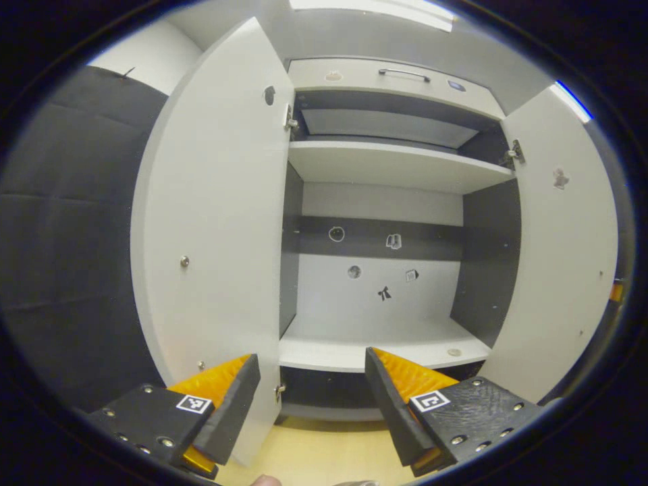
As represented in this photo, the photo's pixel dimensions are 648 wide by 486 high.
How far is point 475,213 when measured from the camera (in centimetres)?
51.9

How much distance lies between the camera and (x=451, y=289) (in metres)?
0.578

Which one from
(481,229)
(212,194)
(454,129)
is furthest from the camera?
(481,229)

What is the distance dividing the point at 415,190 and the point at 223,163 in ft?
1.752

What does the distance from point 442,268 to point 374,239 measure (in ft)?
0.778

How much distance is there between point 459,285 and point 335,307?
1.316 feet

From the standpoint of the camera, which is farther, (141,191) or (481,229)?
(481,229)

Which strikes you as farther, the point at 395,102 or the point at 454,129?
the point at 454,129

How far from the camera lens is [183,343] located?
130mm

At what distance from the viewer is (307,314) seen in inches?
24.34

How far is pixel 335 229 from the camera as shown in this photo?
592 mm

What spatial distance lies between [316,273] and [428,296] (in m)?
0.349

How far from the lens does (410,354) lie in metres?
0.440

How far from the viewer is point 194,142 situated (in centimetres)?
13.1

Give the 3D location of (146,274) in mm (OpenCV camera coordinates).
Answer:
(-112, 22, 102)

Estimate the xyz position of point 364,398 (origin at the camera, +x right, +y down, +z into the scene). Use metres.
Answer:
(0.124, 0.479, 0.438)

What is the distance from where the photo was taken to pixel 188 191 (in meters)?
0.137
